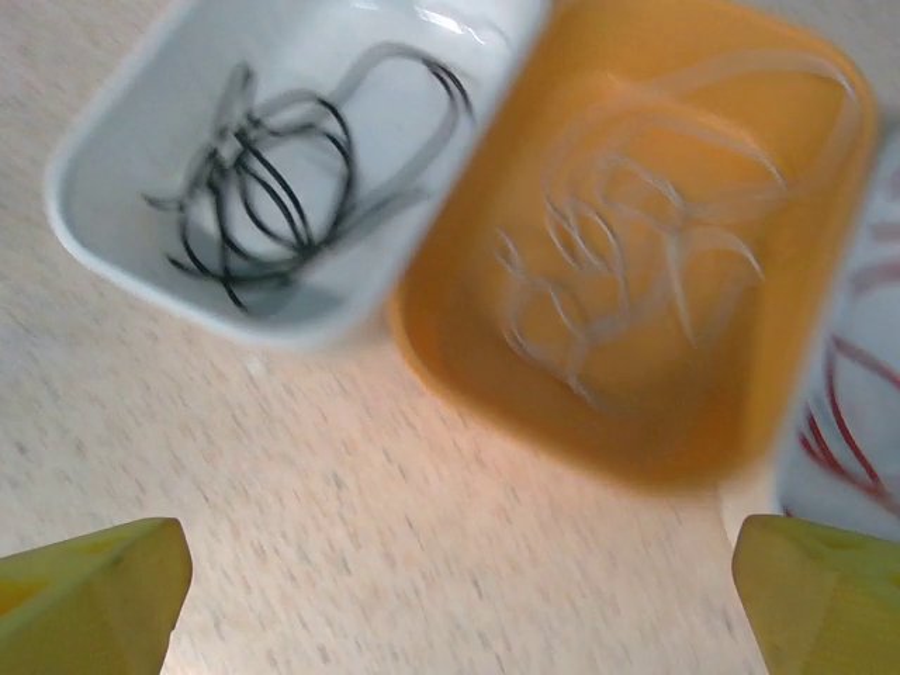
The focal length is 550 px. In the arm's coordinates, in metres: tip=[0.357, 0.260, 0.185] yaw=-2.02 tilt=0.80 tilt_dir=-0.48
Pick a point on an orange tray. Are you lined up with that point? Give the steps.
Orange tray: at (464, 352)
Going straight down, the gripper lands at: (448, 541)
Error right in the image ≈ 0.008 m
Error up in the image ≈ 0.091 m
Image right, in the arm's axes = (cos(yaw), sin(yaw)) = (cos(-2.02), sin(-2.02)) = (-0.434, -0.901)
Image up, in the arm's axes = (-sin(yaw), cos(yaw)) = (0.901, -0.434)
Move = error right · image right + error up · image up = 0.008 · (-0.434, -0.901) + 0.091 · (0.901, -0.434) = (0.079, -0.047) m
New position = tip + move = (0.357, 0.260) + (0.079, -0.047) = (0.436, 0.213) m
Distance to move = √(0.079² + (-0.047)²) = 0.092 m
Lined up (within 0.02 m)? 0.092 ≥ 0.02, so no
